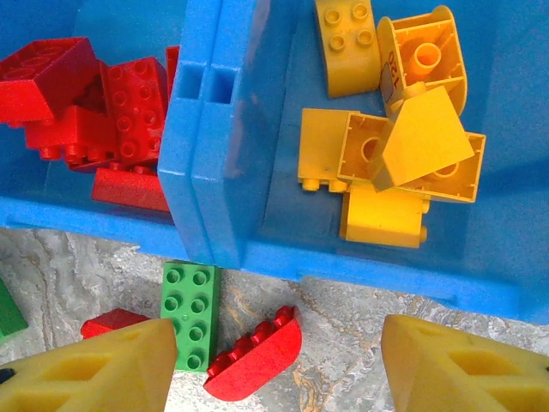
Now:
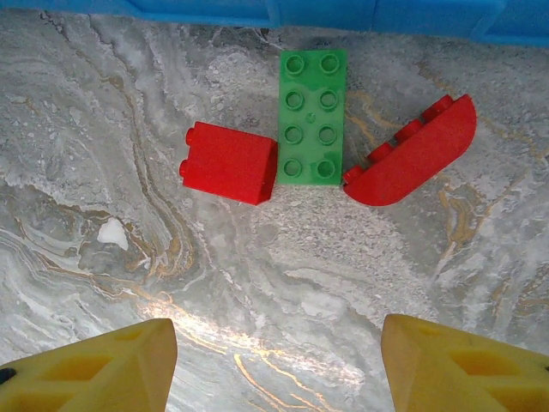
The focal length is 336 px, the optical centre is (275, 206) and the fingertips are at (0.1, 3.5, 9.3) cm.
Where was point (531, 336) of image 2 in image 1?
out of view
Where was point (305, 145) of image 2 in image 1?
[180, 338]
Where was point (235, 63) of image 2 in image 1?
[135, 254]
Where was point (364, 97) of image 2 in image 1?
[235, 291]
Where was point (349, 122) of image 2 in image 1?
[224, 310]
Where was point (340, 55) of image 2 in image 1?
[210, 271]
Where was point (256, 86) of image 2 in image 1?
[151, 274]
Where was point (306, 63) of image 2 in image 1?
[182, 276]
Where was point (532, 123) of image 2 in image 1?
[360, 321]
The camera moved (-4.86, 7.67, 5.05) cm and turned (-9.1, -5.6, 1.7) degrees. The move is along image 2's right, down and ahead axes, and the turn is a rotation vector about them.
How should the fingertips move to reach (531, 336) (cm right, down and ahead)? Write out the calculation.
Match in image 1: out of view, so can't triangulate
Estimated depth ≈ 16.9 cm
Right of the camera = (x - centre x) · depth / focal length = (531 - 275) · 16.9 / 336 = 12.9 cm
Down from the camera = (y - centre y) · depth / focal length = (336 - 206) · 16.9 / 336 = 6.5 cm
Offset = (right, down, depth) - fingertips = (12.9, 6.5, 16.9) - (0.1, 3.5, 9.3) = (12.8, 3.0, 7.6) cm
Would the fingertips close on that exact spot? no
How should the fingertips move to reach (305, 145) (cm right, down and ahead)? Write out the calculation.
Match in image 1: (180, 338)
Lens distortion: small
With the camera's turn undone = (180, 338) rotated by (9.1, 5.6, -1.7) degrees = (221, 280)
Parallax in y = 280 - 145 = 135 px
Pixels from centre = 280 - 206 = 74 px
Depth = (focal length · move down - pixels from centre · move ahead) / parallax = (336 · 7.67 - 74 · 5.05) / 135 = (2577.12 - 373.7) / 135 = 2203.42 / 135 = 16.3 cm
Right of the camera = (x - centre x) · depth / focal length = (305 - 275) · 16.3 / 336 = 1.5 cm
Down from the camera = (y - centre y) · depth / focal length = (145 - 206) · 16.3 / 336 = -3.0 cm
Offset = (right, down, depth) - fingertips = (1.5, -3.0, 16.3) - (0.1, 3.5, 9.3) = (1.4, -6.5, 7.0) cm
Would the fingertips close on that exact spot? no
